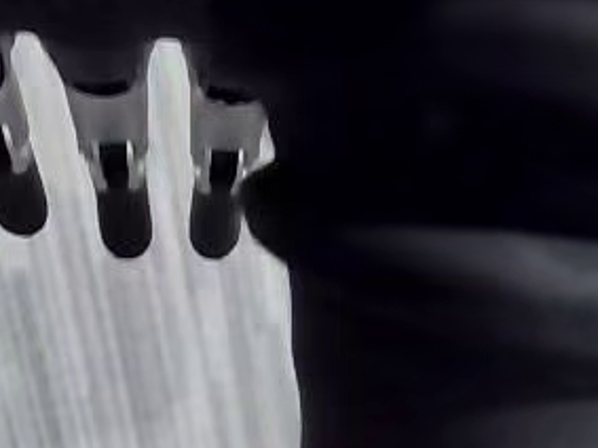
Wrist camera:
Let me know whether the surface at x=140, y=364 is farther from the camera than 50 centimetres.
Yes
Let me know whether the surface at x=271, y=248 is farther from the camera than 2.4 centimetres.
Yes
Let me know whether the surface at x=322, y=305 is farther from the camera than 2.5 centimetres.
Yes
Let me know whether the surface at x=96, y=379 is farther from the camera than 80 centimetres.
No
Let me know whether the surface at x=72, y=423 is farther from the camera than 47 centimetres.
Yes
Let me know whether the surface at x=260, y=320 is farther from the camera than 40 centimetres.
Yes
